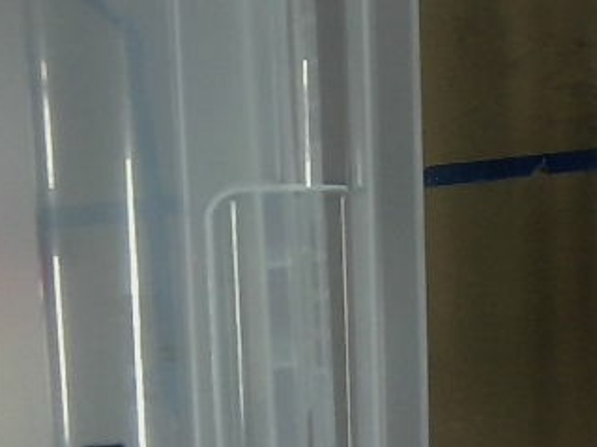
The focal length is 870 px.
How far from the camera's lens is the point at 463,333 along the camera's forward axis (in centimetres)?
42.1

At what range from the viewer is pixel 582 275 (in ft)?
1.366

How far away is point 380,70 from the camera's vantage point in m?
0.215

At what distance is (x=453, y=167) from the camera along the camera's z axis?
0.405m

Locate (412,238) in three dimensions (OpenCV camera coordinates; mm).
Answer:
(29, 4, 223)

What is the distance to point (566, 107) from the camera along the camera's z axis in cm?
40.0

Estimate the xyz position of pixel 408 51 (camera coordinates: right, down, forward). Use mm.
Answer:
(28, -43, 214)

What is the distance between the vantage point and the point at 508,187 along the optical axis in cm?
40.7

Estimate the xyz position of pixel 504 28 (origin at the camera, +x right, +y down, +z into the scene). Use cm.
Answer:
(9.6, -9.0, 39.3)

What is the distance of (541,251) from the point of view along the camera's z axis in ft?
1.357

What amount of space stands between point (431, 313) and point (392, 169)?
0.691ft

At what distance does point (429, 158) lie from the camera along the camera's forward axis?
40.4 cm

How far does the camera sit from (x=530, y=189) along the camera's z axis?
40.8cm
